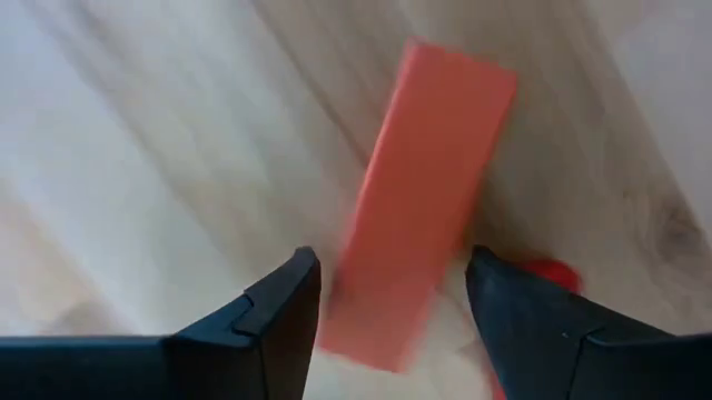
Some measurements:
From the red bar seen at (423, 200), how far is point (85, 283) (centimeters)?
11.5 cm.
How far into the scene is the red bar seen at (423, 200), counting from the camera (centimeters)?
9.9 cm.
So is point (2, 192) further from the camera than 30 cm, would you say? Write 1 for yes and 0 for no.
0
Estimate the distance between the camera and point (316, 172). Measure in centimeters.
11.1 cm.
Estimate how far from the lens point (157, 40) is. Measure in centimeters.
10.4 cm.
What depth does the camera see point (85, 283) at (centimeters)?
12.0 cm.
